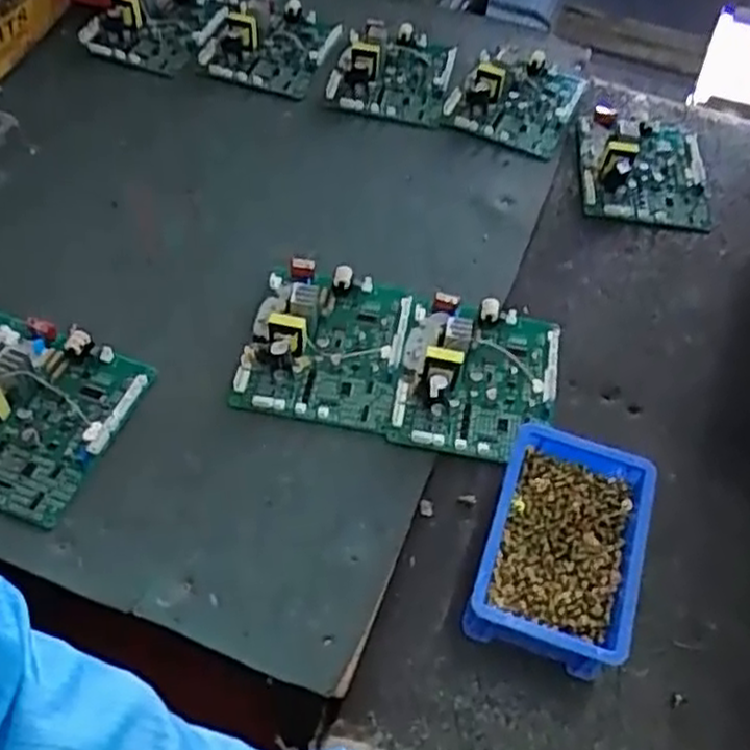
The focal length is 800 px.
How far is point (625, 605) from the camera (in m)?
0.517
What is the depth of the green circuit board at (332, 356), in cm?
65.1
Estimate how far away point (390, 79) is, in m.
0.816
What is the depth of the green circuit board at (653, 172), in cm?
81.3
